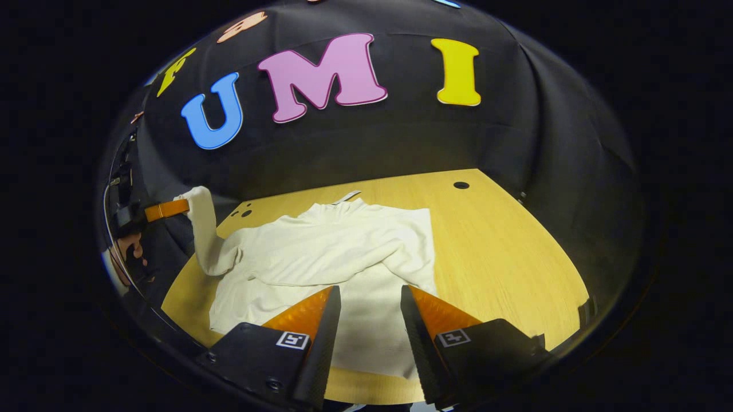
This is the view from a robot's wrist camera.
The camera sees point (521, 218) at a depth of fourteen inches.
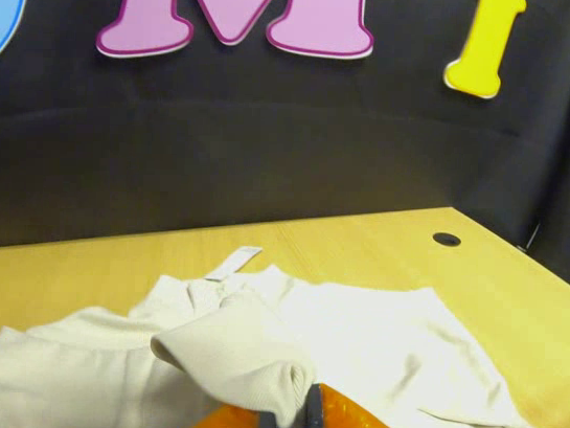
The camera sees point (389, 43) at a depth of sixteen inches.
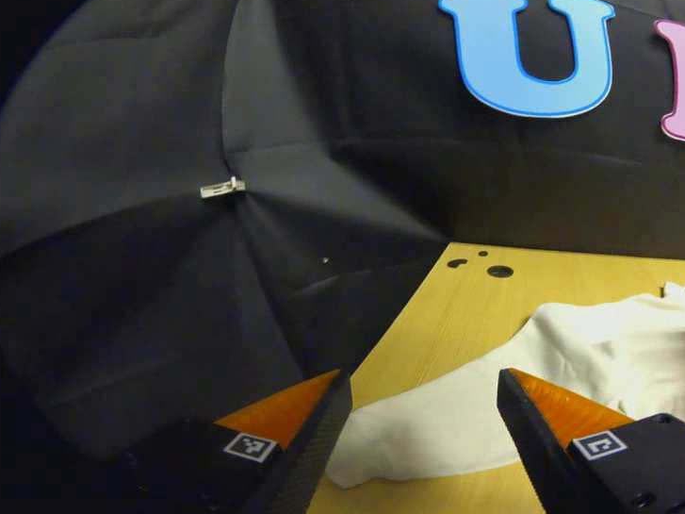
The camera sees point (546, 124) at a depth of sixteen inches.
